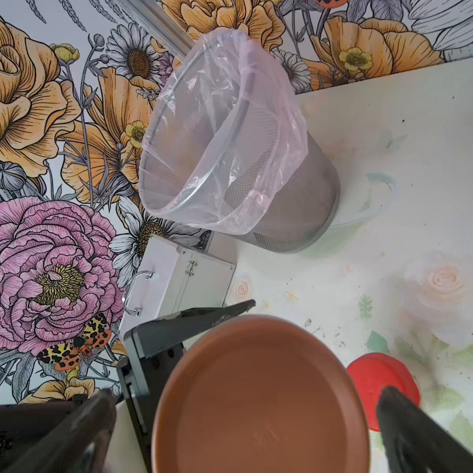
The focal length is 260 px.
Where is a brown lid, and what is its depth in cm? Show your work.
Position in the image: (261, 408)
Endpoints: (162, 394), (357, 394)
Size in pixels = 357 - 162 = 195 px
Real size ≈ 7.5 cm
Depth = focal length * real size / size in pixels = 260 * 7.5 / 195 = 10.0 cm
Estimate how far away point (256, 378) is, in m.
0.103
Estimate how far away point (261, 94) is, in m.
0.307
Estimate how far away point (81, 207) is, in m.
0.591
